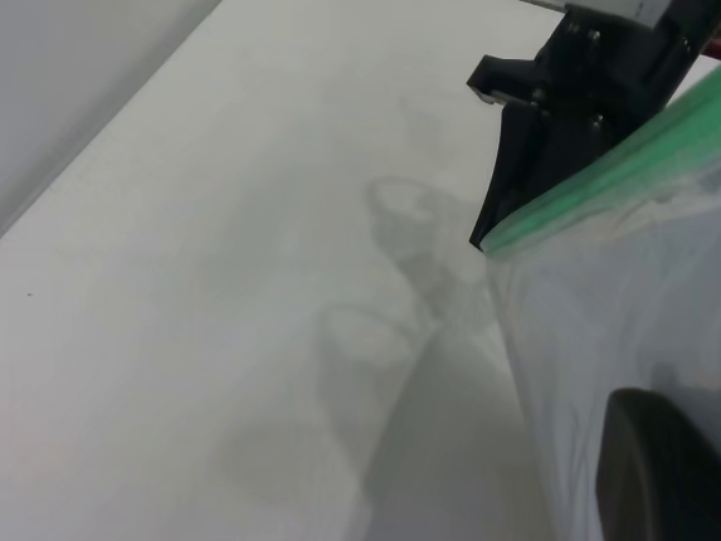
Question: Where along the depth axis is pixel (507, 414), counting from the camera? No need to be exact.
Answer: I'd say 38 cm.

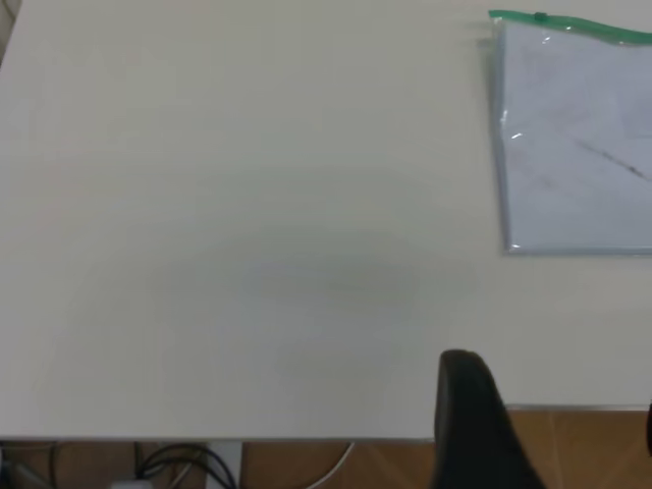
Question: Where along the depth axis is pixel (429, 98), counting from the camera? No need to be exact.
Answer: I'd say 57 cm.

